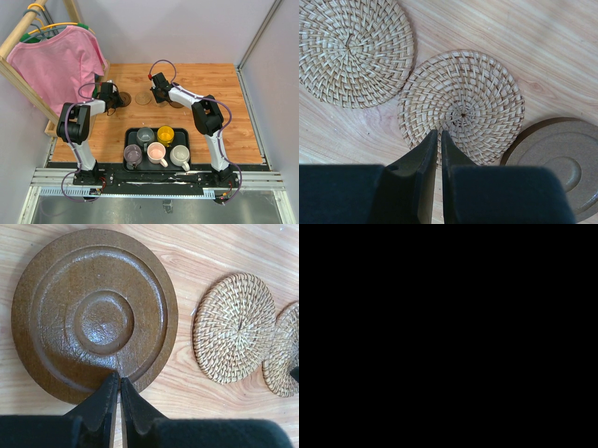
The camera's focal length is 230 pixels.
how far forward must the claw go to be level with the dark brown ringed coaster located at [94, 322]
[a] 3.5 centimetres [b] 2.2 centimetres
[b]
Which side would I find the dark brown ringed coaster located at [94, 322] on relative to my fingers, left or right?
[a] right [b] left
[b]
